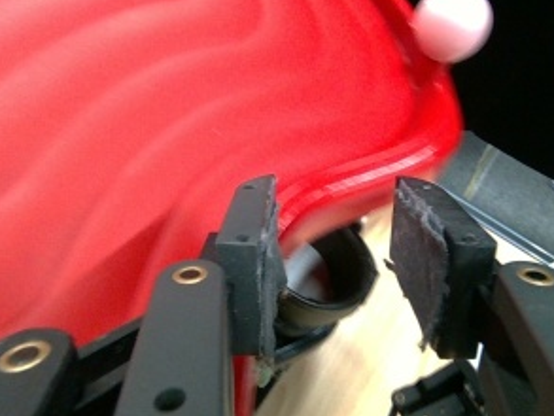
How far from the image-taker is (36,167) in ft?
0.359

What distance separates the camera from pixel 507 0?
100.1 cm

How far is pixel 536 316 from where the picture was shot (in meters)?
0.060

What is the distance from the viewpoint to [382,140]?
0.573 feet

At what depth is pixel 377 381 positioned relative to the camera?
41.6cm

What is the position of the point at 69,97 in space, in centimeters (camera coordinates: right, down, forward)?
(-5.8, -3.1, 11.7)

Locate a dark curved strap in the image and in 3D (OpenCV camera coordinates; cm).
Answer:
(339, 280), at (4.8, 5.6, 31.4)

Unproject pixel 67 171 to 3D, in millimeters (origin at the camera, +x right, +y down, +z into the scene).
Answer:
(-56, -10, 113)

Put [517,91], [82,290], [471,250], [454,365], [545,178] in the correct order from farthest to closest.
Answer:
[545,178] → [517,91] → [454,365] → [82,290] → [471,250]

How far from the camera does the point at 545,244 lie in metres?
1.290

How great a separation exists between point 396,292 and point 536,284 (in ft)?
1.408

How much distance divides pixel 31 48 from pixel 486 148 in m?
1.647

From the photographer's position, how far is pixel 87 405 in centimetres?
6.4

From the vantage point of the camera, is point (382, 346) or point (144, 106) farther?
point (382, 346)

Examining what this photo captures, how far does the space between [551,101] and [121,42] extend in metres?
1.266

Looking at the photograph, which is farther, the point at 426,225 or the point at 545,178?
the point at 545,178

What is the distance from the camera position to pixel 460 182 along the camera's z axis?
142.9cm

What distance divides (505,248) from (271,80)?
49.9 cm
